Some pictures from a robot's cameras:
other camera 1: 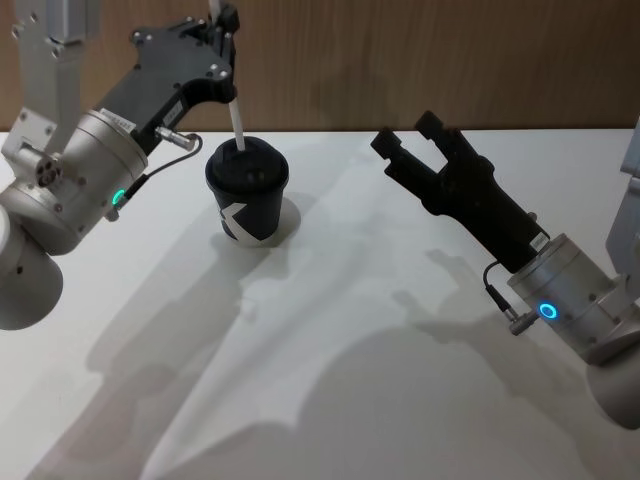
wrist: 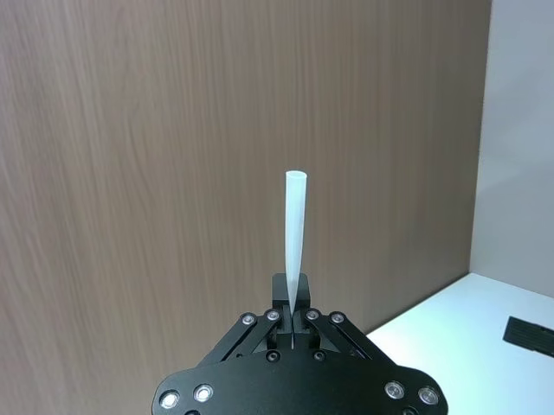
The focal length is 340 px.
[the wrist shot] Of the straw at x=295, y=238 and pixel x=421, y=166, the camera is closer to the straw at x=295, y=238.
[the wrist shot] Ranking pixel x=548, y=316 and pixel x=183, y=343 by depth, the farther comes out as pixel x=548, y=316.
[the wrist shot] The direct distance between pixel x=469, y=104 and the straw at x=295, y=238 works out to 64.6 centimetres.
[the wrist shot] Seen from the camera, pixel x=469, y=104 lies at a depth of 64.2 centimetres.
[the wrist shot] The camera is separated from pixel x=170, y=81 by 31.7 centimetres.
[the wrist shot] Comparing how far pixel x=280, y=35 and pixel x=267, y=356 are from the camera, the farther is pixel x=280, y=35.
